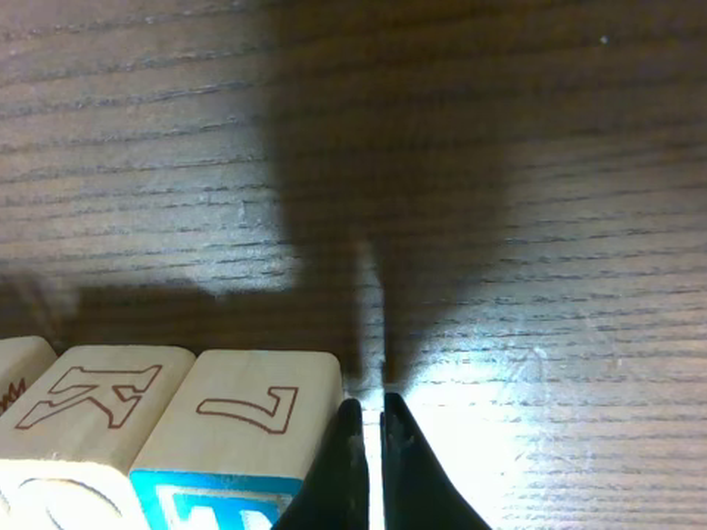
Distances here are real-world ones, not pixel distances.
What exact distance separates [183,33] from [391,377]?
0.239 feet

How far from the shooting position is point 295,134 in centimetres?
7.8

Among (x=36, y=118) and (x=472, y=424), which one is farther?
(x=472, y=424)

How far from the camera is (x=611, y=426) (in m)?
0.099

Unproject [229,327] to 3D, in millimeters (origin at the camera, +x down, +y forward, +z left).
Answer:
(13, 98, 25)

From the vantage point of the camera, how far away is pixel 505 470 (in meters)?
0.108

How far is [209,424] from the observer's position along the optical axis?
0.267 feet

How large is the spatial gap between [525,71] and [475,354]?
0.172 ft

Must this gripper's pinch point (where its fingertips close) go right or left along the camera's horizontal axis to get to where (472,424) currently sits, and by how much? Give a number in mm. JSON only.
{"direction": "right", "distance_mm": 25}

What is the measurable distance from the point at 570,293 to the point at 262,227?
0.057m

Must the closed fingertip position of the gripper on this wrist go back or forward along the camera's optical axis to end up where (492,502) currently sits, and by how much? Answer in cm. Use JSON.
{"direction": "forward", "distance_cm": 1.9}

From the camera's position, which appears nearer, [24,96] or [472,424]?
[24,96]

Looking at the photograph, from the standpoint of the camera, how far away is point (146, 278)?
9.5 cm

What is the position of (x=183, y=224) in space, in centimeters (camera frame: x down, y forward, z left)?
(-0.7, 8.8, 3.1)

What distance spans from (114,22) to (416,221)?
57mm

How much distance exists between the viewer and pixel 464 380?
98mm

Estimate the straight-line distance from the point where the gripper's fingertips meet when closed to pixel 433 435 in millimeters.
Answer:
20

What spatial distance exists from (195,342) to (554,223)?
7.4 centimetres

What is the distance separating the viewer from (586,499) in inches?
4.32

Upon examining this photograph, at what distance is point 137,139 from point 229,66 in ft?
0.069

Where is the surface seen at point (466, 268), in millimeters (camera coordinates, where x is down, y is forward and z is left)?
(1, 86, -20)

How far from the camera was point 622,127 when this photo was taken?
7.2 centimetres

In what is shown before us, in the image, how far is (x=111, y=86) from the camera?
78 millimetres

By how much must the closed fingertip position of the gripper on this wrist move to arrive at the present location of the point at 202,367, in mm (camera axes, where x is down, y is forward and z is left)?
(-14, 0, 31)
